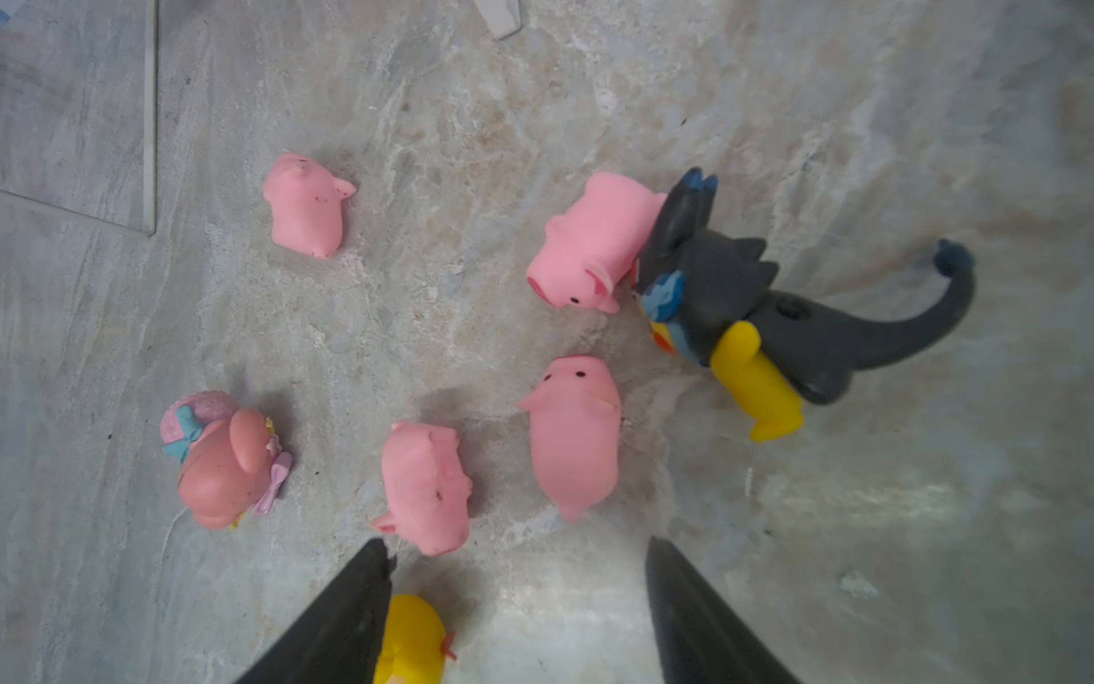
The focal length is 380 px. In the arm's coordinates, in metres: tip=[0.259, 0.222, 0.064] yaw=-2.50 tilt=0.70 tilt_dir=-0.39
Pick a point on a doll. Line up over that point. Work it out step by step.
Doll: pixel (415, 640)
Going straight down, the gripper lands at: (563, 522)
Gap right in the image ≈ -0.054 m
Gap up in the image ≈ -0.044 m
Image right, in the arm's axes = (cos(yaw), sin(yaw)) = (cos(-2.50), sin(-2.50)) = (-0.801, -0.598)
Image up, in the arm's axes = (-sin(yaw), cos(yaw)) = (0.598, -0.801)
Move = gap right × image right + gap up × image up = -0.054 × (-0.801, -0.598) + (-0.044) × (0.598, -0.801) = (0.017, 0.068) m
New position = tip + move = (0.259, 0.222) + (0.017, 0.068) = (0.276, 0.290) m
Length of the move = √(0.017² + 0.068²) = 0.070 m
Lined up already (within 0.02 m)? 0.070 ≥ 0.02, so no
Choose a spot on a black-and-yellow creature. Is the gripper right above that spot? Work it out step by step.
Black-and-yellow creature: pixel (740, 307)
Going straight down, the gripper lands at: (563, 522)
Gap right in the image ≈ 0.051 m
Gap up in the image ≈ 0.059 m
Image right, in the arm's axes = (cos(yaw), sin(yaw)) = (cos(-2.50), sin(-2.50)) = (-0.801, -0.598)
Image up, in the arm's axes = (-sin(yaw), cos(yaw)) = (0.598, -0.801)
Move = gap right × image right + gap up × image up = 0.051 × (-0.801, -0.598) + 0.059 × (0.598, -0.801) = (-0.006, -0.078) m
New position = tip + move = (0.259, 0.222) + (-0.006, -0.078) = (0.253, 0.144) m
Length of the move = √((-0.006)² + (-0.078)²) = 0.078 m
Lined up (within 0.02 m)? 0.078 ≥ 0.02, so no
